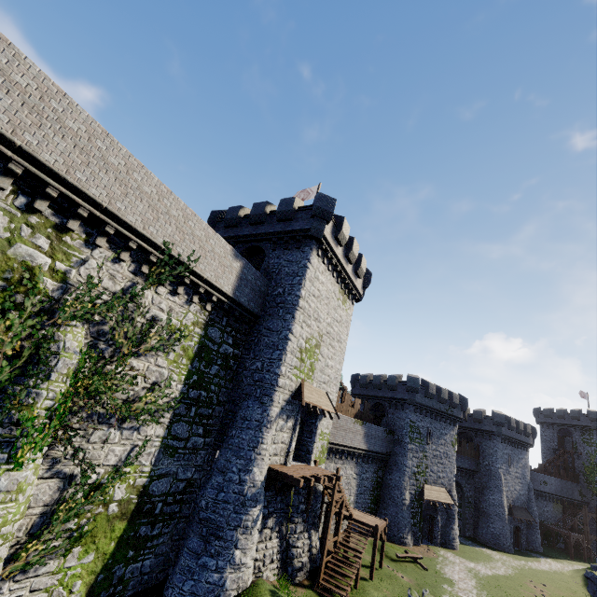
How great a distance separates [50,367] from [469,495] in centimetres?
5392

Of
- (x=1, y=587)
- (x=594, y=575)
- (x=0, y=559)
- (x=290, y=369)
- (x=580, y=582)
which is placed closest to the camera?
(x=0, y=559)

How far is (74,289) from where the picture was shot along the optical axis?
10.6m

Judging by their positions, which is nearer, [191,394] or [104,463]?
[104,463]

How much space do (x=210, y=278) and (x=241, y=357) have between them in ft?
18.7

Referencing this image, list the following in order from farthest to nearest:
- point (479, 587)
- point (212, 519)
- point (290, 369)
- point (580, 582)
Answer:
point (580, 582)
point (479, 587)
point (290, 369)
point (212, 519)

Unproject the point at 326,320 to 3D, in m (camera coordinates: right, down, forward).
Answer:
(2.13, 1.64, 22.36)

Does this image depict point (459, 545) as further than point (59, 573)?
Yes

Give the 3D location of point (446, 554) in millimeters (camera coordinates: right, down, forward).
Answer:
(15502, 26847, 31297)

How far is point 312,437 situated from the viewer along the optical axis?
2083 centimetres

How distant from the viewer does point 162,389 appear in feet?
43.8

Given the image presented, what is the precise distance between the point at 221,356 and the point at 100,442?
6.80m

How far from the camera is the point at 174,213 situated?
44.4 ft

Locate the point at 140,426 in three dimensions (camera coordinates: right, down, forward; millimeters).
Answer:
(-6845, 5552, 12922)

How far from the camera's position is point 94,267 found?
11.2 meters

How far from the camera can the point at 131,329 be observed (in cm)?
1203

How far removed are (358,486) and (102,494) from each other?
26.3 m

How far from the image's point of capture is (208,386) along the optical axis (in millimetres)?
16266

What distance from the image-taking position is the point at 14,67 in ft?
28.6

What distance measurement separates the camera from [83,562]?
36.5 ft

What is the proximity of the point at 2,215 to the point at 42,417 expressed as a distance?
6.28 m

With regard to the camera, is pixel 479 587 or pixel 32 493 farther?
pixel 479 587

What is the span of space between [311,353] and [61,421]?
44.5 ft
